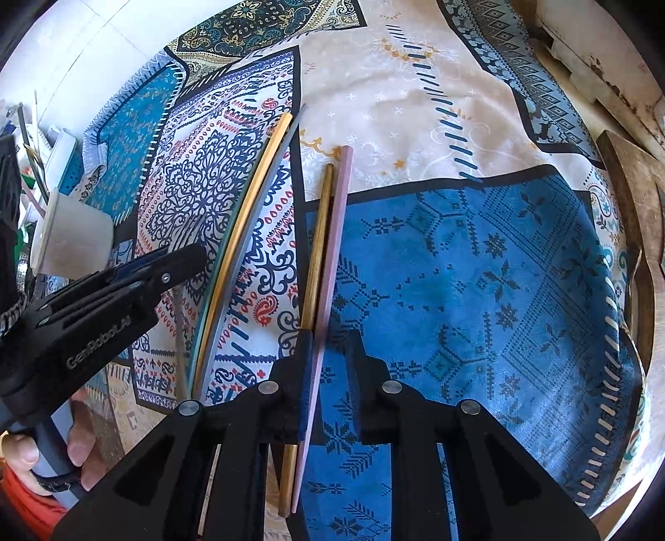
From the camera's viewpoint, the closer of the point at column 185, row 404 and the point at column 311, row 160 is the point at column 185, row 404.
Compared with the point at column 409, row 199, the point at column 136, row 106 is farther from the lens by 13.2 centimetres.
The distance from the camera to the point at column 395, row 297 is 12.4 centimetres.
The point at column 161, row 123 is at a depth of 22.4 centimetres.
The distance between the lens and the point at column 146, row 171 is 20.7 centimetres.
